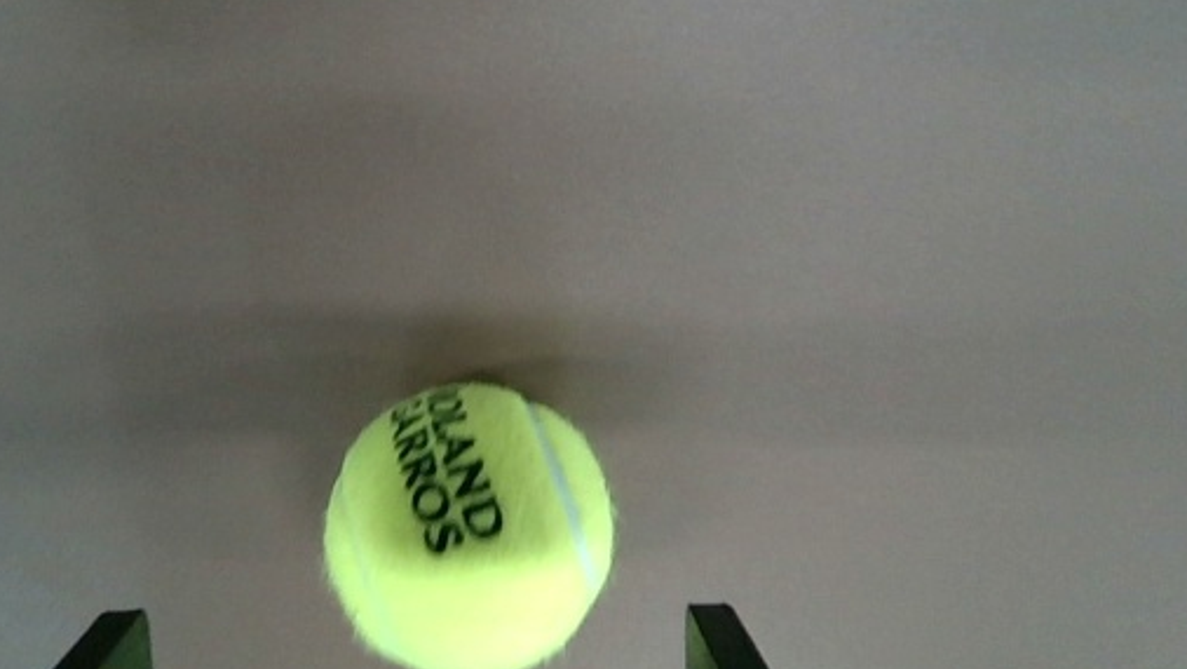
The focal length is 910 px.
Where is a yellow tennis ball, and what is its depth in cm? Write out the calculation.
Position in the image: (470, 517)
Endpoints: (402, 665), (532, 405)
Apparent span = √((532 - 402)² + (665 - 405)²) = 291 px
Real span ≈ 6.4 cm
Depth = focal length · real span / apparent span = 910 · 6.4 / 291 = 20.0 cm
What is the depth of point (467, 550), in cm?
18.4
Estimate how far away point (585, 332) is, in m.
0.232
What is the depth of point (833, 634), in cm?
27.5
